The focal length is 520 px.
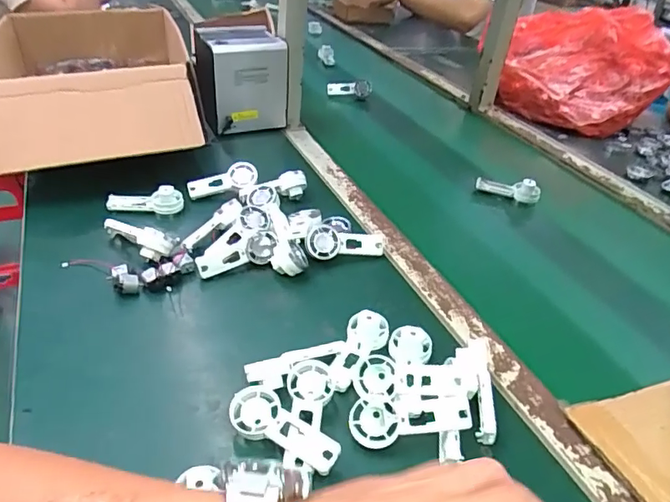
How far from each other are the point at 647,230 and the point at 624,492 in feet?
1.56

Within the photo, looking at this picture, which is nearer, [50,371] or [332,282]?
[50,371]

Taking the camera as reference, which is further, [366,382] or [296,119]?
[296,119]

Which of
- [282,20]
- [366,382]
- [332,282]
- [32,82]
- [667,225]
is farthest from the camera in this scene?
[282,20]

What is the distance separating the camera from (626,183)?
0.88m

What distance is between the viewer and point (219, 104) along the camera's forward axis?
830 mm

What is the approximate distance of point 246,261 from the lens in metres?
0.58

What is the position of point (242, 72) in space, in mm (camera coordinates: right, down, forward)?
(-146, -283, 805)

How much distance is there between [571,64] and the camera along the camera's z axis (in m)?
1.12

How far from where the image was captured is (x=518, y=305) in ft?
2.26

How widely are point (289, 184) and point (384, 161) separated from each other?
34.8 cm

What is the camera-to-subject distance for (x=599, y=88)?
3.416 ft

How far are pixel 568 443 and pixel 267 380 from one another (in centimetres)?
25.6

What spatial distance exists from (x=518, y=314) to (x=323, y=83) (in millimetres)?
680

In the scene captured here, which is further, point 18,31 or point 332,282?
point 18,31

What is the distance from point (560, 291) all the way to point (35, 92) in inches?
29.12

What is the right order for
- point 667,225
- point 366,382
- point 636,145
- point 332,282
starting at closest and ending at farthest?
point 366,382 → point 332,282 → point 667,225 → point 636,145

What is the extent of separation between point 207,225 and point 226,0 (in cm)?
153.1

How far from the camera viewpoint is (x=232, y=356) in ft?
1.60

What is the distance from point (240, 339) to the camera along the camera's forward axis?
0.51 meters

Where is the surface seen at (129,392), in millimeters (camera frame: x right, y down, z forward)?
(-182, 125, 454)

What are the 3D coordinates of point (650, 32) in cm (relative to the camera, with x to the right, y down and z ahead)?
(61.8, -43.0, 102.3)

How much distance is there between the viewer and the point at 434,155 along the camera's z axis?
0.98m
